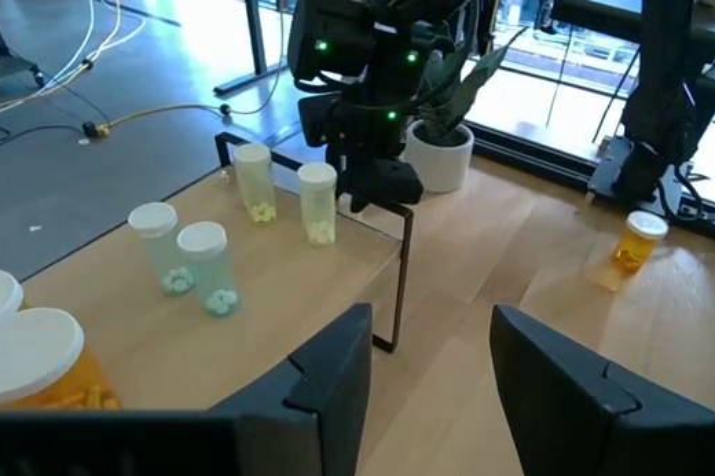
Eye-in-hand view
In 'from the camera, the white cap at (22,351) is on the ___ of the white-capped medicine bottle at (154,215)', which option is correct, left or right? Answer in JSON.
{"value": "left"}
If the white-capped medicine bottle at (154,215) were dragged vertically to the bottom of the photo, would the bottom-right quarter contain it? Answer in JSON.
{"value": "no"}
